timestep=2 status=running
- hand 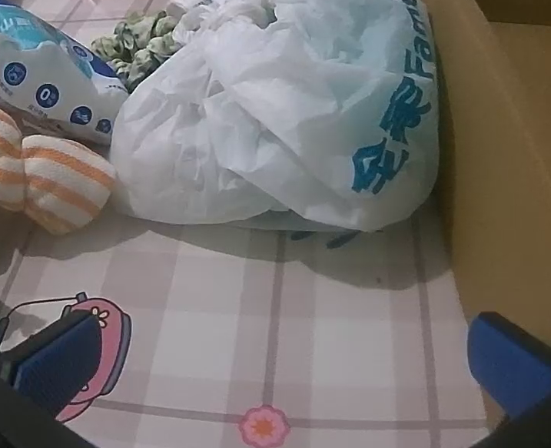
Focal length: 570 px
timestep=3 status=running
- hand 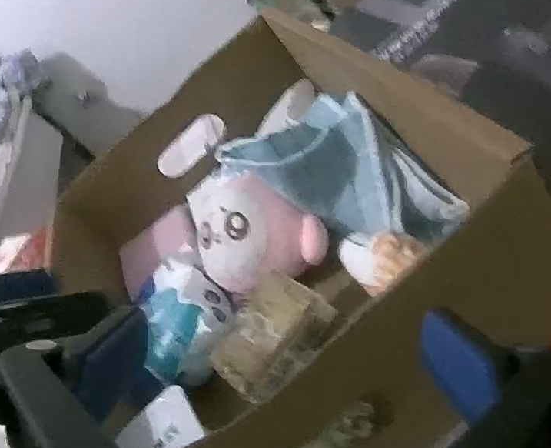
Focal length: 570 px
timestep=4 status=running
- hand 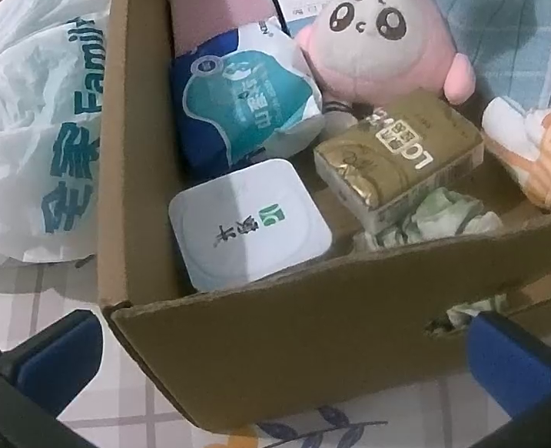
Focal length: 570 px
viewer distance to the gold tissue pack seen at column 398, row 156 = 26.0cm
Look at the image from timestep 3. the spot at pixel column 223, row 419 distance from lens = 35.2cm
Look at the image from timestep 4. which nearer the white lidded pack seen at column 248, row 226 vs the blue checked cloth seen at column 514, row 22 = the white lidded pack
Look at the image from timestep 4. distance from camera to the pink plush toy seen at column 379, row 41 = 29.6cm
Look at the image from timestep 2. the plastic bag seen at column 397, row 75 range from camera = 24.3cm
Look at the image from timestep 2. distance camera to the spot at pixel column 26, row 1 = 52.8cm
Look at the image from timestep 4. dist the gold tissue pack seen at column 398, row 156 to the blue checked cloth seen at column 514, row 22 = 11.0cm
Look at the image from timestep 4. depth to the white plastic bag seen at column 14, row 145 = 25.2cm
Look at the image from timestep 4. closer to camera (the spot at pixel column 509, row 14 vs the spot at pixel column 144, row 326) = the spot at pixel column 144, row 326
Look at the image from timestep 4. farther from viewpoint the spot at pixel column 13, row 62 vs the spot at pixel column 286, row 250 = the spot at pixel column 13, row 62
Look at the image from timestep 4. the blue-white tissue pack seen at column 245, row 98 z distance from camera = 30.8cm
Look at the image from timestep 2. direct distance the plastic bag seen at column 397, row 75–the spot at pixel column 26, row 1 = 45.8cm
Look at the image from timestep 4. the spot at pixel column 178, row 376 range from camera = 19.9cm
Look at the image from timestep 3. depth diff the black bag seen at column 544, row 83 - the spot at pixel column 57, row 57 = -152.0cm
